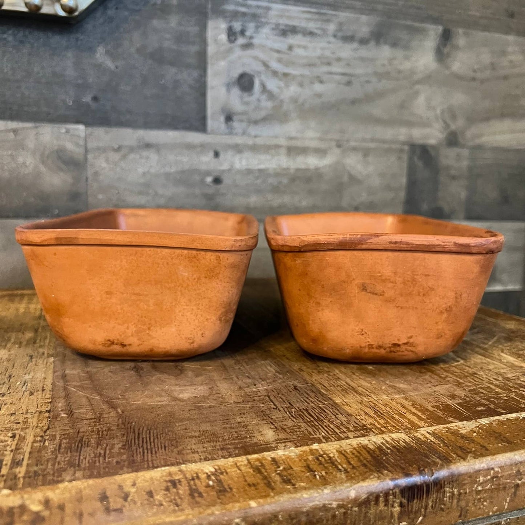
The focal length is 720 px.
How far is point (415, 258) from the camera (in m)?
0.36
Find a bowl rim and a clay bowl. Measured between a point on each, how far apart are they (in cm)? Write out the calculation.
Bowl rim: at (136, 237), depth ≈ 35.3 cm
Clay bowl: at (140, 278), depth ≈ 35.8 cm
Gap across the image ≈ 2.0 cm
Depth gap = 35.8 - 35.3 = 0.5 cm
Total distance = sqrt(gap across the image^2 + depth gap^2) = sqrt(2.0^2 + 0.5^2) = 2.1 cm
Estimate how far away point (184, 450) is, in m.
0.30
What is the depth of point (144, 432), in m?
0.31
